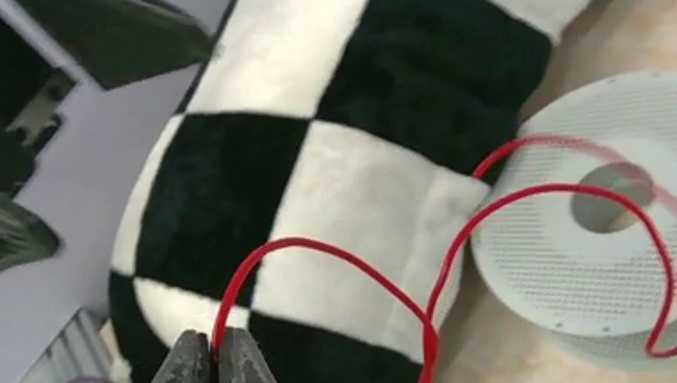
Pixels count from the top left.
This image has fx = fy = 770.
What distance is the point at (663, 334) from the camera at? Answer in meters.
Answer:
~0.490 meters
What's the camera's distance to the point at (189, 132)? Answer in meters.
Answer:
~0.659 meters
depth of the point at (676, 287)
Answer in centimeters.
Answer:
~48.8 centimeters
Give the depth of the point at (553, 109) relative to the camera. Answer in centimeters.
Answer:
~60.9 centimeters
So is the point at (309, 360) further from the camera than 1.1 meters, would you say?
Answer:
no
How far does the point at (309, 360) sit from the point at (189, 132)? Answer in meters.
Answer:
~0.236 meters
